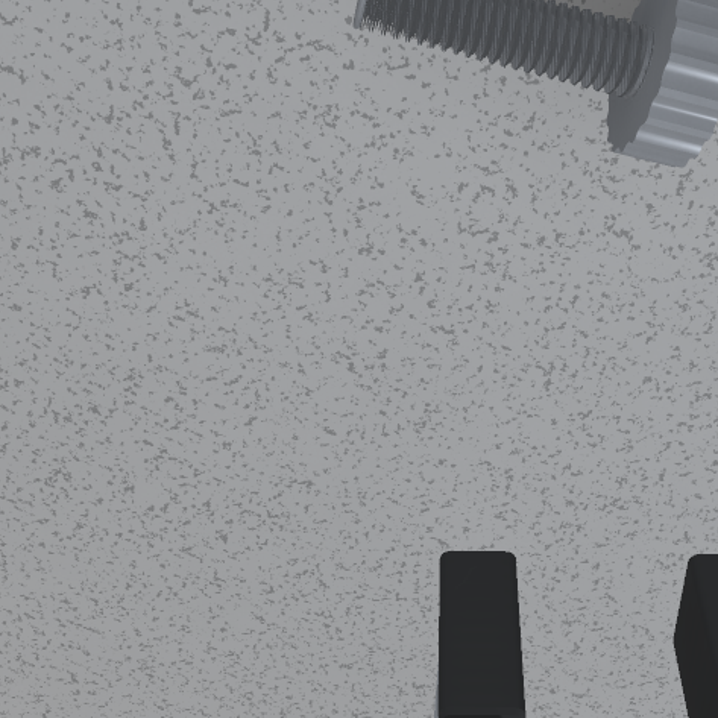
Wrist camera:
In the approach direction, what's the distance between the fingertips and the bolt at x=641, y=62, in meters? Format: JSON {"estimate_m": 0.136}
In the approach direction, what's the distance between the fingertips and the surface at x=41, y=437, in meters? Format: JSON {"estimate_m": 0.163}
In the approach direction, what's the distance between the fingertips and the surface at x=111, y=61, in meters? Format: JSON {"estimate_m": 0.160}
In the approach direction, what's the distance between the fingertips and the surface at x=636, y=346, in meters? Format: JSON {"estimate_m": 0.165}
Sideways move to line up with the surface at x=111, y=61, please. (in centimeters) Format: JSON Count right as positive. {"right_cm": -9.3}
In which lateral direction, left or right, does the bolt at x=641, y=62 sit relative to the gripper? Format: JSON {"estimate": "right"}
